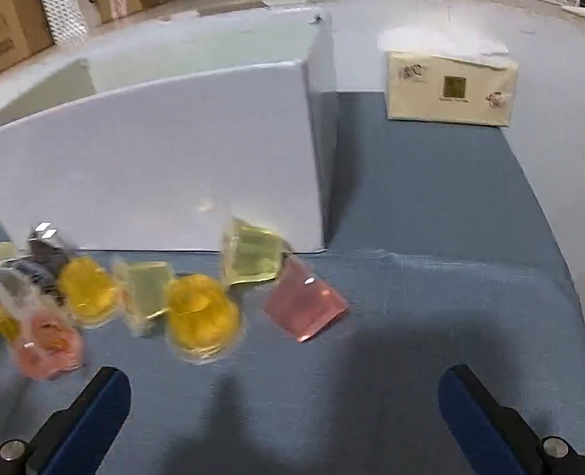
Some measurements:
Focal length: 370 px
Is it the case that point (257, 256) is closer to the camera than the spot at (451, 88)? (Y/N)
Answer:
Y
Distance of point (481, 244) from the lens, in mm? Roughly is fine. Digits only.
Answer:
221
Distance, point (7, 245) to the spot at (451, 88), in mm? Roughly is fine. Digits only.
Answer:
426
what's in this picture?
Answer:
a white open box on a dark grey surface, with a bunch of small yellow, pinkish and dark objects lying in front of it, a cream-coloured block behind, and two black gripper fingers at the bottom.
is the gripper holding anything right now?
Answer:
no, nothing
